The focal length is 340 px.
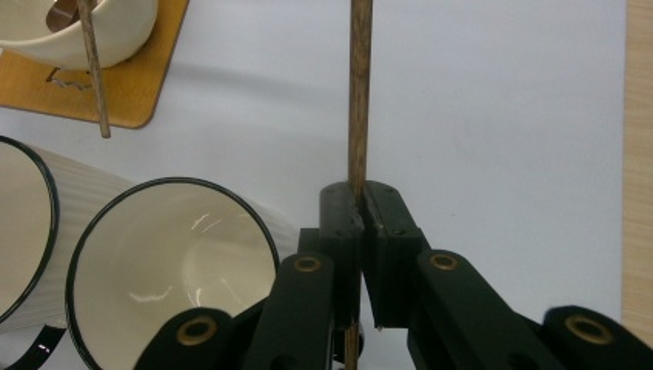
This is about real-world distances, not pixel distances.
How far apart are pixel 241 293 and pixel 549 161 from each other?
224 mm

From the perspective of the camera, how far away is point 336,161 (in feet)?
0.77

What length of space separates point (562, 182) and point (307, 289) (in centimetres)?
22.7

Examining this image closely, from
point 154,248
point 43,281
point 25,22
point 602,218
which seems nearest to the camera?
point 43,281

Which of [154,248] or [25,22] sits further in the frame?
[25,22]

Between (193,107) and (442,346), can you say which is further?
(193,107)

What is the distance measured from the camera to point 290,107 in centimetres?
24.5

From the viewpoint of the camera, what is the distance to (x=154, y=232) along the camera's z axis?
0.578 feet

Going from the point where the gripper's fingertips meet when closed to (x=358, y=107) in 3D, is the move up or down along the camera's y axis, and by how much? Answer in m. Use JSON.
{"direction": "up", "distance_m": 0.031}

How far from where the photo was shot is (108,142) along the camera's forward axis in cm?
25.0

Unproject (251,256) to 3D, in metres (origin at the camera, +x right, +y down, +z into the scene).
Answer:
(-0.049, 0.046, 0.221)

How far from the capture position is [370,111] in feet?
0.80

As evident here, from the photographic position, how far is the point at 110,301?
0.15 m

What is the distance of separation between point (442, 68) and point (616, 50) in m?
0.12

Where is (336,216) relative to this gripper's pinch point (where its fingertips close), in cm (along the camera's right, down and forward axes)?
(-0.6, 0.0, -2.4)

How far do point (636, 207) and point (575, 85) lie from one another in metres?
0.09

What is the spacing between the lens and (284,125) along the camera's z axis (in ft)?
0.80

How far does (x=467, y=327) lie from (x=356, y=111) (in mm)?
63

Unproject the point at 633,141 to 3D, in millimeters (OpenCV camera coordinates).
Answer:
(220, -33, 237)

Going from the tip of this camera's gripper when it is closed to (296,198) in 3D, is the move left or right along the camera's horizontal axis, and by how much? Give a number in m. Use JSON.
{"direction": "left", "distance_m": 0.029}

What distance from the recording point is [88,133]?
253mm

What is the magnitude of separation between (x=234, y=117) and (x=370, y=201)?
18.0 centimetres

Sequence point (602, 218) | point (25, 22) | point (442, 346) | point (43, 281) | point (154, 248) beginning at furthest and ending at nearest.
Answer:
point (25, 22) → point (602, 218) → point (154, 248) → point (43, 281) → point (442, 346)

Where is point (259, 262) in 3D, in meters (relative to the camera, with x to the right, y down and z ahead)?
(-0.043, 0.050, 0.220)

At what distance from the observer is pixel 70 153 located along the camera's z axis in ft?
0.82

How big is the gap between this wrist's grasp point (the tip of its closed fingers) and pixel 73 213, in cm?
12.6
